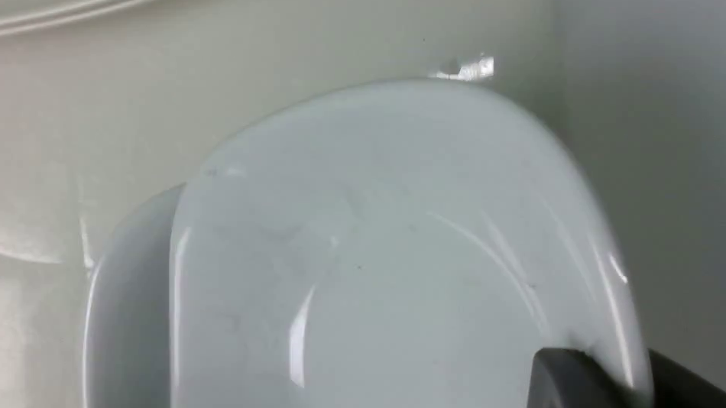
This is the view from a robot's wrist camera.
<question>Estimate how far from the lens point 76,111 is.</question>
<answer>Approximately 9.6 in.</answer>
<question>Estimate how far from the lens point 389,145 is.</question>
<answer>Approximately 5.0 in.</answer>
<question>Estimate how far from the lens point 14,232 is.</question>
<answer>Approximately 9.6 in.</answer>
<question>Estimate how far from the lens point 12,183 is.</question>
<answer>Approximately 9.6 in.</answer>
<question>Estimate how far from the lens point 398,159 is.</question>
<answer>Approximately 5.1 in.</answer>
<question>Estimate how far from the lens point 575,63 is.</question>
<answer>Approximately 9.9 in.</answer>
